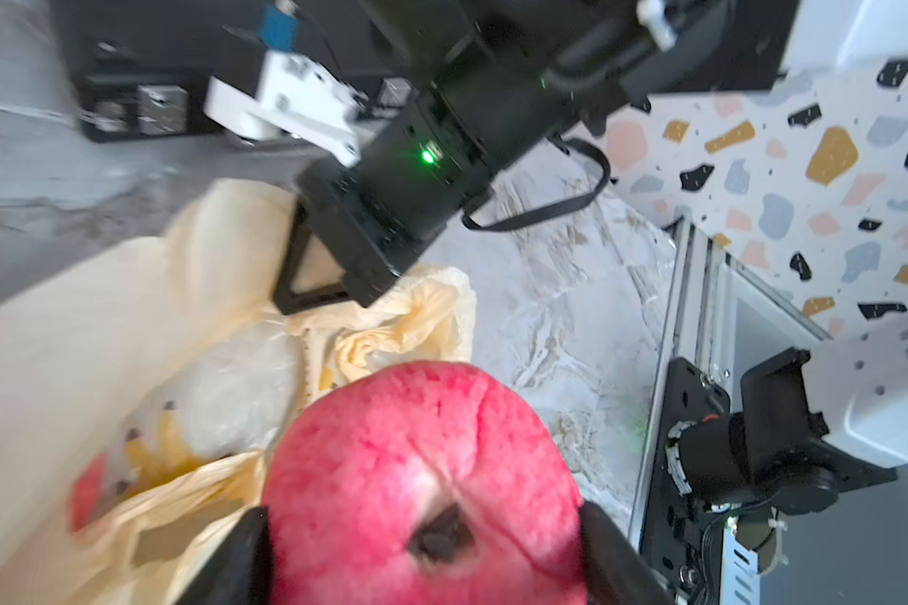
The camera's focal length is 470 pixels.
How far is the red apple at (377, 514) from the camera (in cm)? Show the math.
Actual size ≈ 5.4 cm
Edges: (268, 514), (578, 514)
Apparent size = 578 - 268 = 310 px
Depth = focal length × actual size / apparent size = 470 × 5.4 / 310 = 8.2 cm
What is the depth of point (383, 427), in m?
0.09
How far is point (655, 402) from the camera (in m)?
0.45
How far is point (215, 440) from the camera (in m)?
0.29
